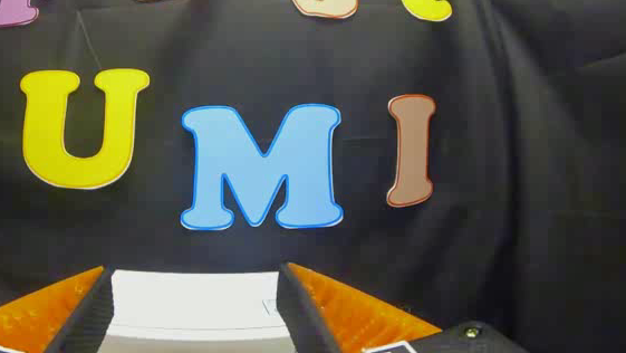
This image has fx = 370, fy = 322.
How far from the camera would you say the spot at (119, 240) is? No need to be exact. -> The depth is 0.68 metres.
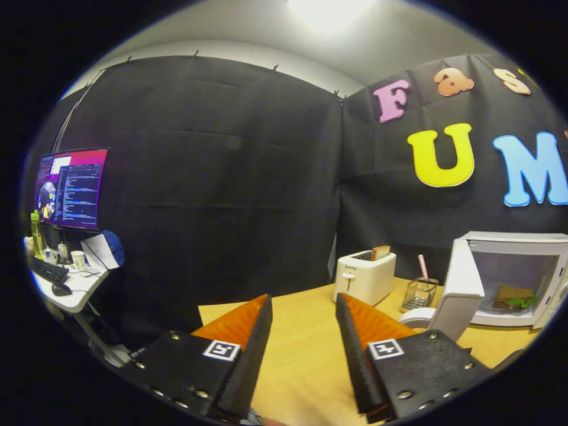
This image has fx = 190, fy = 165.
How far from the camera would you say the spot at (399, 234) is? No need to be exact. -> The depth is 0.72 metres.
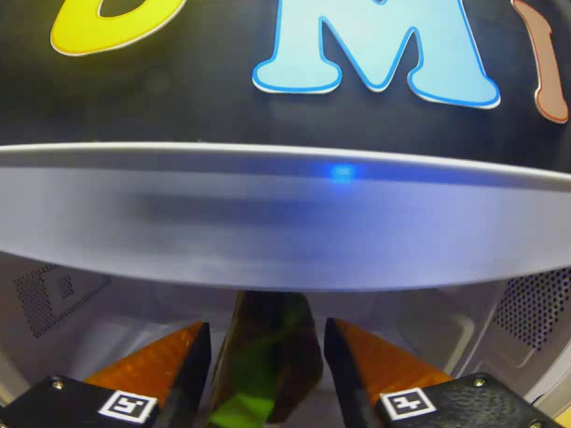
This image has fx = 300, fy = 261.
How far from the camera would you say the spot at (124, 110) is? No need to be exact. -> The depth is 0.35 metres.
